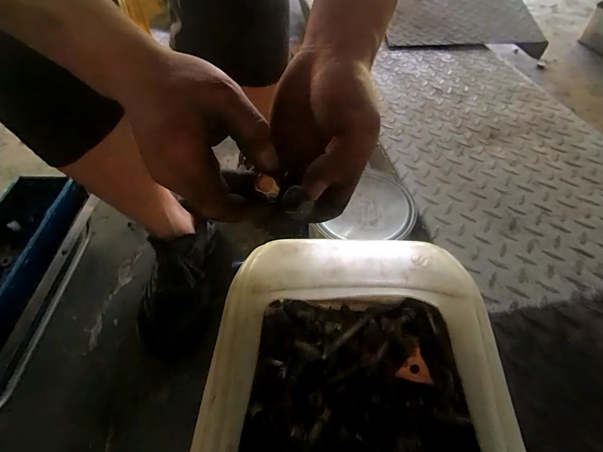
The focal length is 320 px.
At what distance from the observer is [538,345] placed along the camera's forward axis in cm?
37.5

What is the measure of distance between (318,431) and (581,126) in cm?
76.8

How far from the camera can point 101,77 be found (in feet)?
0.689

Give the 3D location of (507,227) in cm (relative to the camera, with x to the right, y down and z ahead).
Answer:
(31.4, 0.2, 48.8)

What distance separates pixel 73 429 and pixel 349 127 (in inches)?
22.37

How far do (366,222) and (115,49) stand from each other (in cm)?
35.6

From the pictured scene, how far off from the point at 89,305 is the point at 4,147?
1.993 ft

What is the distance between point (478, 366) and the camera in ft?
0.899

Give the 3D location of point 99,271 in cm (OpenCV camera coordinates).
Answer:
(-39.0, 8.7, 61.8)

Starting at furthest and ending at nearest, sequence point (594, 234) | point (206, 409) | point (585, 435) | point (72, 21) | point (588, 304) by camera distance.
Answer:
point (594, 234), point (588, 304), point (585, 435), point (206, 409), point (72, 21)

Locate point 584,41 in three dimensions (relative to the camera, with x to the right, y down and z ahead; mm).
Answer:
(871, -569, 984)

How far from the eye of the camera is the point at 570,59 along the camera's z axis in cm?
98.0

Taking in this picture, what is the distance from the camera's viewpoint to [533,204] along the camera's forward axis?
1.689 feet

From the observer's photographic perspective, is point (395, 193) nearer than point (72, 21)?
No

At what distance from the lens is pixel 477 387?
0.264 meters

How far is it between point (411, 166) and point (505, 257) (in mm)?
224

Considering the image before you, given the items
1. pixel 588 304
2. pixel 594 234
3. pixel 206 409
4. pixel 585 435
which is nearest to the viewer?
pixel 206 409

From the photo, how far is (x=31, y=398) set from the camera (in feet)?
1.596

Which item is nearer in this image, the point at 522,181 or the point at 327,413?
the point at 327,413

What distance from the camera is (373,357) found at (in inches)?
14.63

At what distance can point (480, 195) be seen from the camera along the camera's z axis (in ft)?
1.753

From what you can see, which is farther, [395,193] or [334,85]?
[395,193]

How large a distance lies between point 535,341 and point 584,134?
49.0 cm
